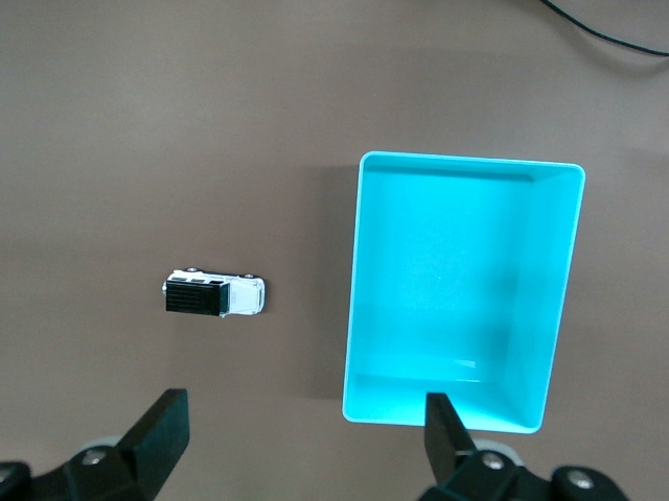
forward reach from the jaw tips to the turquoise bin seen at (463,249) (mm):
386
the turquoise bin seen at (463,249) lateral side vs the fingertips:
right
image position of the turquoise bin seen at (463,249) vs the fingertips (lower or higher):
higher
